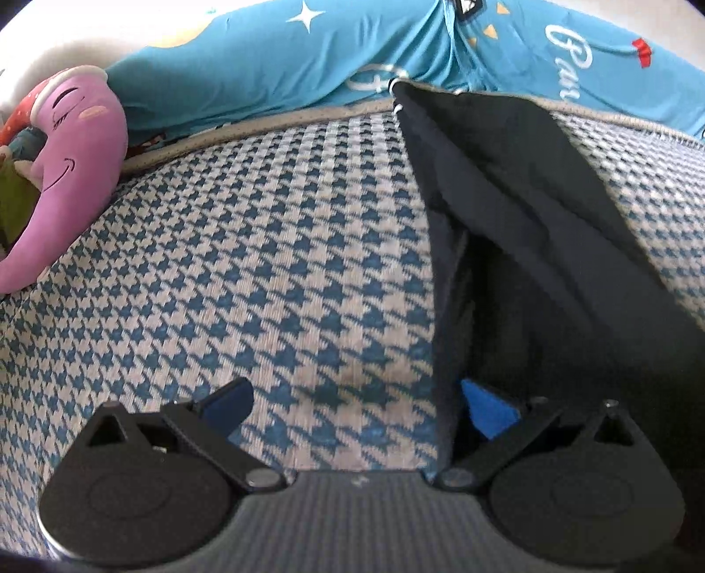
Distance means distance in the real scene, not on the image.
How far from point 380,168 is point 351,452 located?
22.6 cm

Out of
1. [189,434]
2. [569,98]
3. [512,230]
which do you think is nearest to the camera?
[189,434]

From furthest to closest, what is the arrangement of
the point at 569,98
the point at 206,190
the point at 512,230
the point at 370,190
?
the point at 569,98, the point at 206,190, the point at 370,190, the point at 512,230

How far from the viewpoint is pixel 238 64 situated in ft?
1.038

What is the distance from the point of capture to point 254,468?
6.3cm

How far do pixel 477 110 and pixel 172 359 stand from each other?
340 millimetres

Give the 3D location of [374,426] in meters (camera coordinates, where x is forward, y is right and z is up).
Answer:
(0.151, 0.007, -0.058)

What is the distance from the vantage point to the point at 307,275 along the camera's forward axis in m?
0.212

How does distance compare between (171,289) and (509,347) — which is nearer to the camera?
(509,347)

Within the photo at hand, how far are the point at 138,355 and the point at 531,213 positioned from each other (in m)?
0.286

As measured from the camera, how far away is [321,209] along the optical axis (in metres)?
0.246

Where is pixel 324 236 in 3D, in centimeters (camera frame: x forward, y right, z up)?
(23.0, -2.5, 4.8)

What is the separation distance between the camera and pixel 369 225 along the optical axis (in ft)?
0.756

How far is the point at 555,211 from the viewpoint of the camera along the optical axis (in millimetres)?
196

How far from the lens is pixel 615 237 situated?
195mm

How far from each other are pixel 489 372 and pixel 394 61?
1.225ft

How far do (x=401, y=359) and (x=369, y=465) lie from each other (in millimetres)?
58

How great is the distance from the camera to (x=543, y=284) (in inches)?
7.10

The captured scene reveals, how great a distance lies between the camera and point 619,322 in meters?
0.159

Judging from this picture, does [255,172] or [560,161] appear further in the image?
[255,172]

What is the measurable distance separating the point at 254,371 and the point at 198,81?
39.7 cm

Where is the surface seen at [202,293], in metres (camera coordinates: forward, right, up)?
(0.213, -0.111, 0.008)

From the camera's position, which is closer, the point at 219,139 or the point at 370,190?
the point at 370,190
